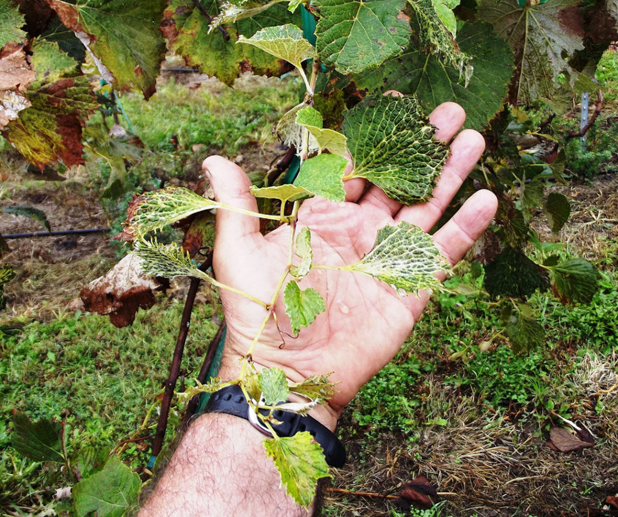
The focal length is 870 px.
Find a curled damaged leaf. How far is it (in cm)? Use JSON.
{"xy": [121, 292], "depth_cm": 50.7}
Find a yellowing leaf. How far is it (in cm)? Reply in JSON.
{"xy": [394, 147], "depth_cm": 45.5}
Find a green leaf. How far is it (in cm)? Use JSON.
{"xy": [448, 76], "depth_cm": 48.8}
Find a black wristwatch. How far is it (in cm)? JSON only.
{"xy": [285, 429], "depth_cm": 49.0}
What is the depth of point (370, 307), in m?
0.544
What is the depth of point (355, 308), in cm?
54.1
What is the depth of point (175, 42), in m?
0.493
